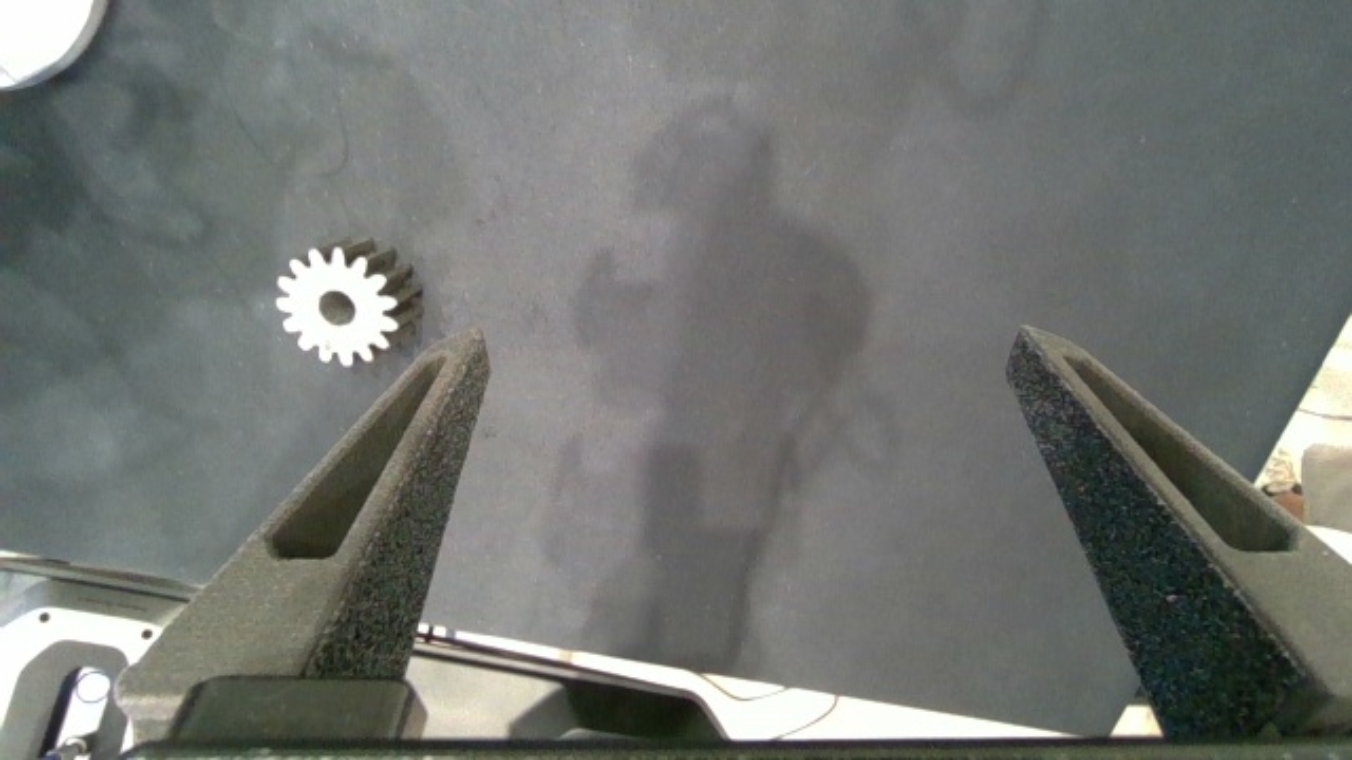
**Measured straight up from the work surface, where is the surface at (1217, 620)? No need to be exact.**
243 millimetres

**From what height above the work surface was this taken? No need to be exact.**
304 millimetres

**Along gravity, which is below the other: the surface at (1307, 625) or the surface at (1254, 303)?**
The surface at (1254, 303)

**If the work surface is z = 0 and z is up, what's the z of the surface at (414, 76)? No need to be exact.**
0 millimetres

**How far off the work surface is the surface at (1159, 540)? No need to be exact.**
232 millimetres

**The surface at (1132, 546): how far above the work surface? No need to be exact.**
227 millimetres

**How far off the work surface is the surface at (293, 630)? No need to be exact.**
249 millimetres

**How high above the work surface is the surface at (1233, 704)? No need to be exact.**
247 millimetres

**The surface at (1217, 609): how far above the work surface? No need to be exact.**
242 millimetres

